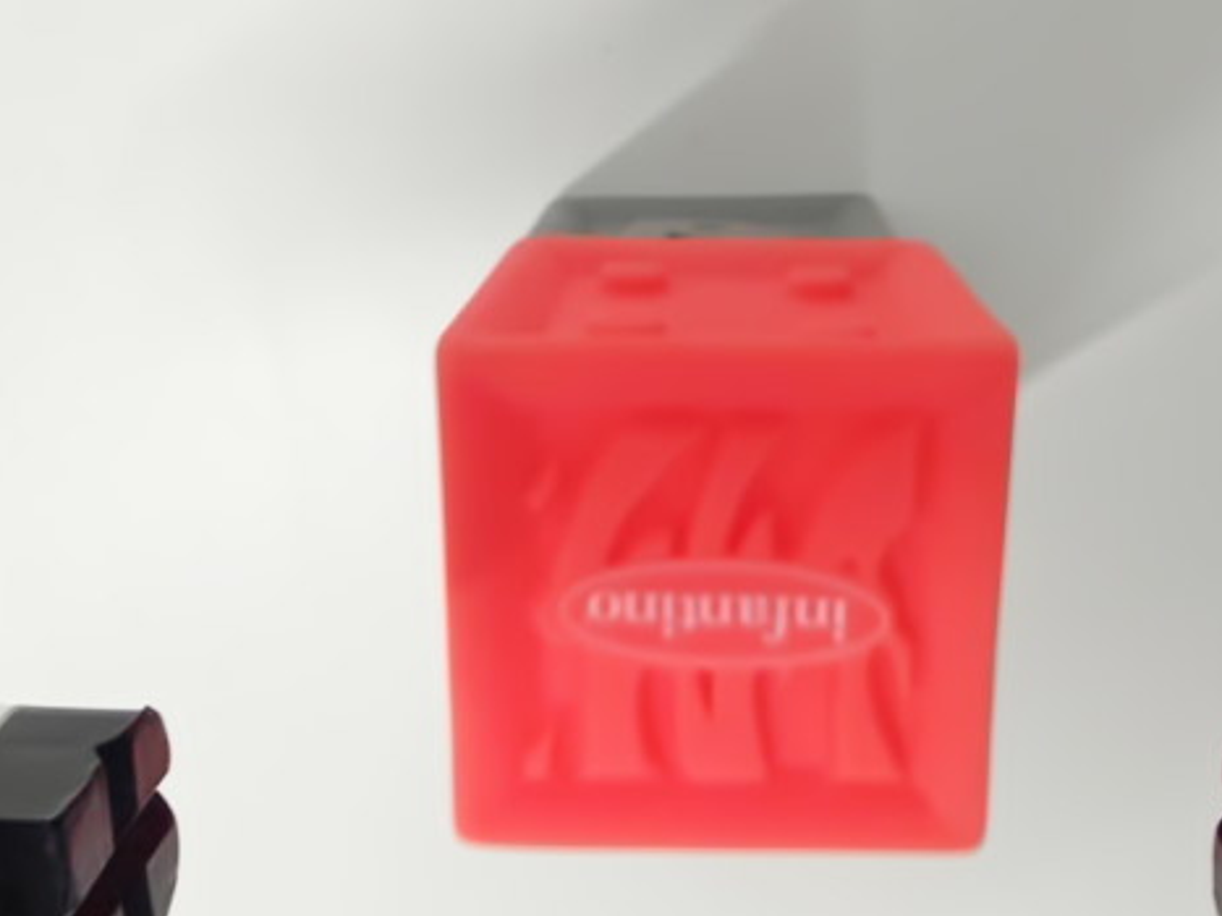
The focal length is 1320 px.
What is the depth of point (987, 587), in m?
0.128
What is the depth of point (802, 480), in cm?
12.5
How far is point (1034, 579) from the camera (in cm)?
24.6
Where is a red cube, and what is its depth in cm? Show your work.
Pixel: (731, 448)
Opposite edges: (448, 537), (1000, 537)
Size in the image = 1000 − 448 = 552 px
Real size ≈ 5.3 cm
Distance = focal length × real size ÷ size in the image = 1320 × 5.3 ÷ 552 = 12.7 cm
